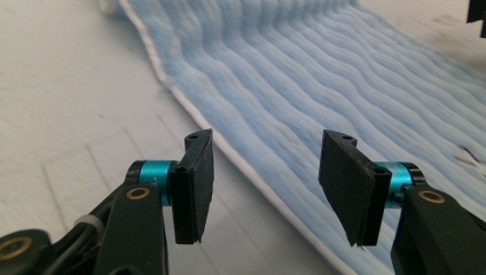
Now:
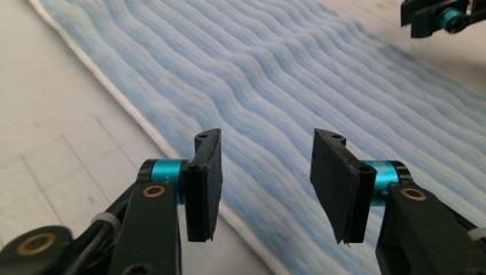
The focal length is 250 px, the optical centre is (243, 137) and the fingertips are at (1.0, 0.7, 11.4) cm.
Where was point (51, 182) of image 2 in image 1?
[113, 175]
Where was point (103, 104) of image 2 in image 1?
[164, 101]
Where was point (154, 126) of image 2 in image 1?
[213, 126]
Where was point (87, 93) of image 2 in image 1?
[149, 89]
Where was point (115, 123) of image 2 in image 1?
[175, 120]
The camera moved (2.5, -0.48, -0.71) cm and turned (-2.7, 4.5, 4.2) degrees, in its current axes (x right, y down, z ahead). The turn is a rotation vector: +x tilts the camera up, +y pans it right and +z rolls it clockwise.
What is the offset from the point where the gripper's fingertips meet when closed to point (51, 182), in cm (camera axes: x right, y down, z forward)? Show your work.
In image 1: (113, 175)
Lens distortion: small
With the camera's turn undone = (113, 175) rotated by (2.7, -4.5, -4.2) degrees = (91, 175)
Parallax in x = 91 − 51 = 40 px
Pixels from centre = 91 − 243 = -152 px
Depth = (focal length × move right − pixels from centre × move ahead) ÷ parallax = (250 × 2.5 − (-152) × (-0.71)) ÷ 40 = (625 − 107.92) ÷ 40 = 517.08 ÷ 40 = 12.9 cm
Right of the camera = (x − centre x) × depth ÷ focal length = (51 − 243) × 12.9 ÷ 250 = -9.9 cm
Down from the camera = (y − centre y) × depth ÷ focal length = (182 − 137) × 12.9 ÷ 250 = 2.3 cm
Offset = (right, down, depth) − fingertips = (-9.9, 2.3, 12.9) − (1.0, 0.7, 11.4) = (-10.9, 1.6, 1.5) cm
Would closing now pinch that exact spot? no
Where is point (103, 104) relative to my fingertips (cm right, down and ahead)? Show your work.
In image 1: (164, 101)
Lens distortion: small
With the camera's turn undone = (164, 101) rotated by (2.7, -4.5, -4.2) degrees = (138, 95)
Parallax in x = 138 − 103 = 35 px
Pixels from centre = 138 − 243 = -105 px
Depth = (focal length × move right − pixels from centre × move ahead) ÷ parallax = (250 × 2.5 − (-105) × (-0.71)) ÷ 35 = (625 − 74.55) ÷ 35 = 550.45 ÷ 35 = 15.7 cm
Right of the camera = (x − centre x) × depth ÷ focal length = (103 − 243) × 15.7 ÷ 250 = -8.8 cm
Down from the camera = (y − centre y) × depth ÷ focal length = (104 − 137) × 15.7 ÷ 250 = -2.1 cm
Offset = (right, down, depth) − fingertips = (-8.8, -2.1, 15.7) − (1.0, 0.7, 11.4) = (-9.8, -2.8, 4.3) cm
Would closing now pinch that exact spot? no
